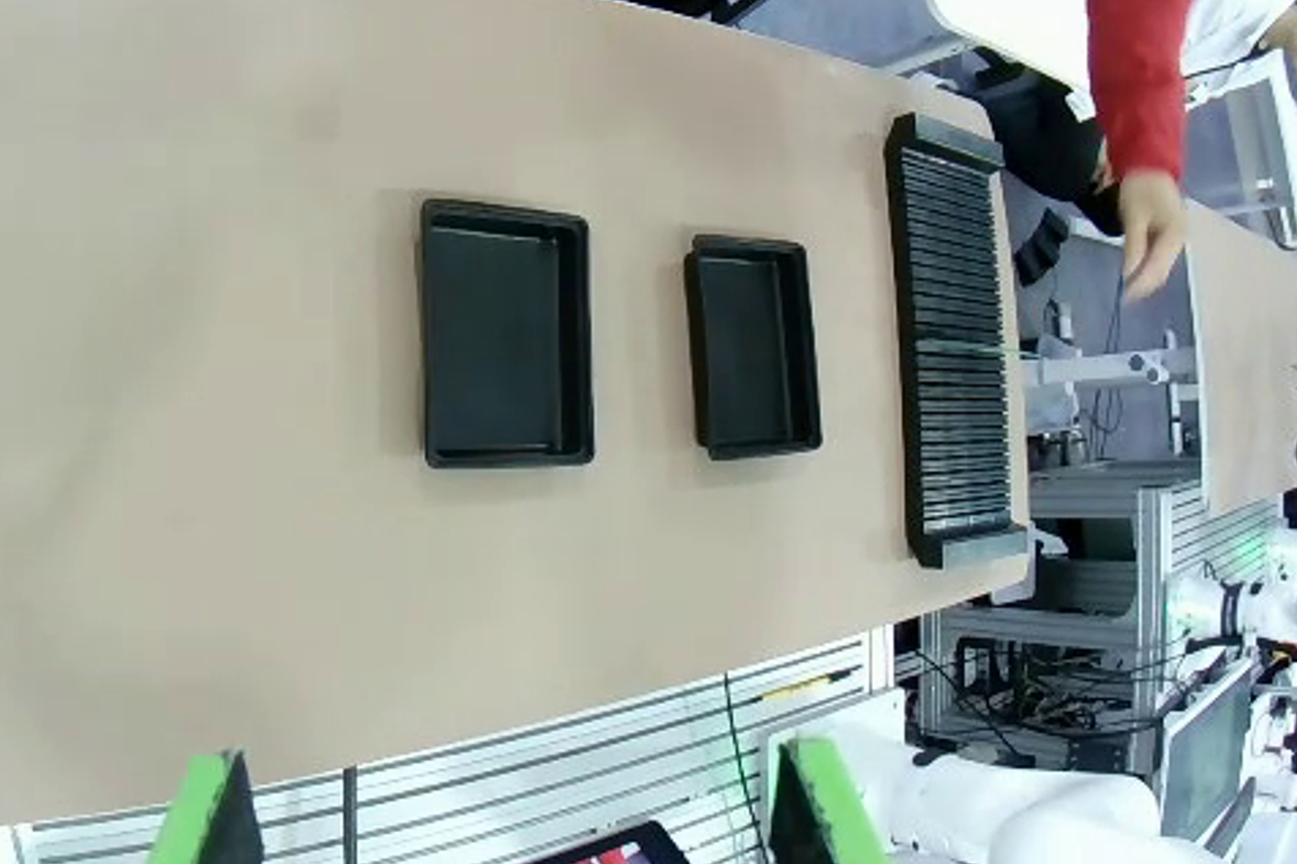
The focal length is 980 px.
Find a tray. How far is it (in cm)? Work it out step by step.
Location: (499, 271)
Opposite edges: (424, 334), (590, 331)
Size in pixels = sqrt((590 - 424)^2 + (334 - 331)^2) = 166 px
True size ≈ 12.8 cm
Distance = focal length * true size / size in pixels = 980 * 12.8 / 166 = 75.6 cm
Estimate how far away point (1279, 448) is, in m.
1.78
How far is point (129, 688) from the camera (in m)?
0.59
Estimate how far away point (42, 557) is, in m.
0.56
